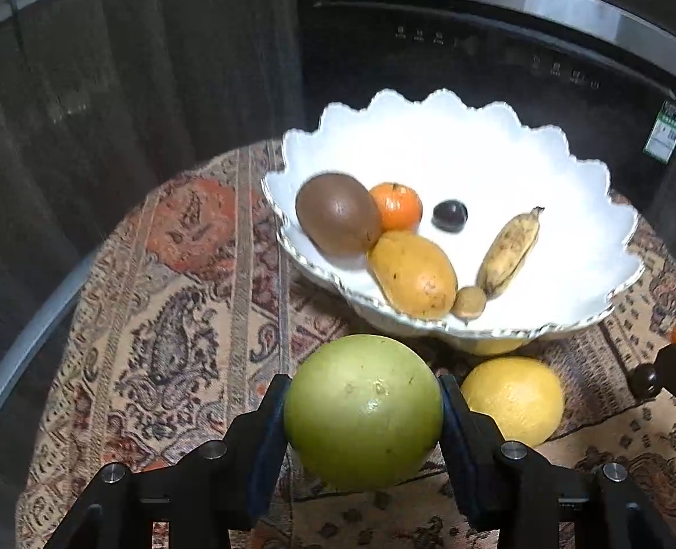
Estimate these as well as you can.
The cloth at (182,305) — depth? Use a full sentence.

Relative to the camera, the cloth at (182,305) sits at a depth of 25.0 cm.

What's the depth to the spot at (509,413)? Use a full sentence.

From the lens, the spot at (509,413) is about 14.2 cm away.

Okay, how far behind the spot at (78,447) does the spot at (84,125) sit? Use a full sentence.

Relative to the spot at (78,447), the spot at (84,125) is further back by 12.4 cm.

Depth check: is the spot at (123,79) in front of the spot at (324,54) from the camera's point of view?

yes

